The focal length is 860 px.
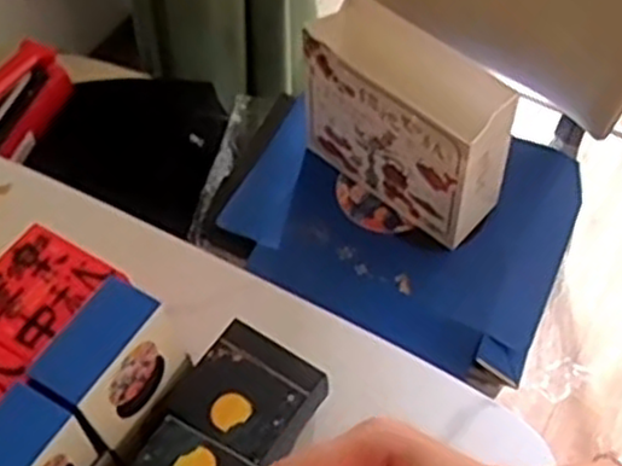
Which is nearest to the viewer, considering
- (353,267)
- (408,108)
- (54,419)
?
(54,419)

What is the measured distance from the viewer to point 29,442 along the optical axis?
0.54m

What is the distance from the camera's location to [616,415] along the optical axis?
1441 mm

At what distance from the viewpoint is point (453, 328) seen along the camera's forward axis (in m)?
1.02

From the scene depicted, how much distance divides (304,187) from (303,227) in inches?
2.76

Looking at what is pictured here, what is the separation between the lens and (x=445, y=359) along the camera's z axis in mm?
1024

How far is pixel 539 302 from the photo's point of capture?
3.497 ft

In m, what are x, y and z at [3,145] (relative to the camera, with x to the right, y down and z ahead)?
(-0.422, -0.121, 1.235)

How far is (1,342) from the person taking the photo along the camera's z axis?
59.6 cm

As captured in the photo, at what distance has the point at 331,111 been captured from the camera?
1.08m

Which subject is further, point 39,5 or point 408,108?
point 39,5

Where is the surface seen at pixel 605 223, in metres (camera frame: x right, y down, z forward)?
(0.560, -0.017, 1.579)

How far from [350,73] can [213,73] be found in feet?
2.04

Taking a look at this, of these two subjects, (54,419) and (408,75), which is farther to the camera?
(408,75)

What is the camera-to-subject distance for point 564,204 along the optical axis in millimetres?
1117

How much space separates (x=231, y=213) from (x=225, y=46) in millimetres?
527

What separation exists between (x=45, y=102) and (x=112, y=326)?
0.75 meters

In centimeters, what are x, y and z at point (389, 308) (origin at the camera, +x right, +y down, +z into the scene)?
(9.7, 9.2, 104.2)

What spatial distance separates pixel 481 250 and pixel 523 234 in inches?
2.55

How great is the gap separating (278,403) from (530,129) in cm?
87.2

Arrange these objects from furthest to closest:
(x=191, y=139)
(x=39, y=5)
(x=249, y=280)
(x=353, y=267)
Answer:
(x=39, y=5)
(x=191, y=139)
(x=353, y=267)
(x=249, y=280)

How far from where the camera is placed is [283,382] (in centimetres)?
63.8
